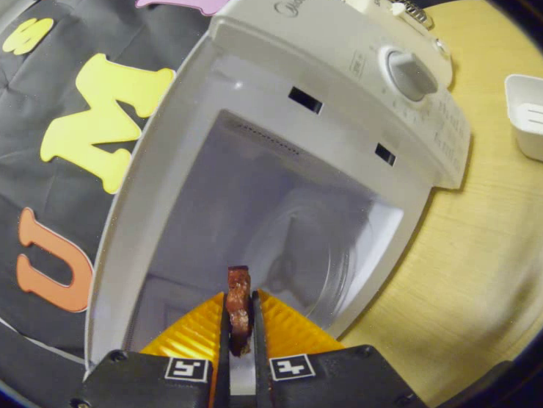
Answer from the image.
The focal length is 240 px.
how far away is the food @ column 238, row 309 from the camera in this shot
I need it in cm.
about 11 centimeters
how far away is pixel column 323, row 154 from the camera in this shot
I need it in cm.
about 14 centimeters
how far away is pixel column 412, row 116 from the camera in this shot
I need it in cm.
about 13 centimeters
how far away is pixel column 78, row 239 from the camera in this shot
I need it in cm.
about 40 centimeters
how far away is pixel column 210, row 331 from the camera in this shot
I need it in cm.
about 9 centimeters
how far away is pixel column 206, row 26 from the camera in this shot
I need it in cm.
about 43 centimeters
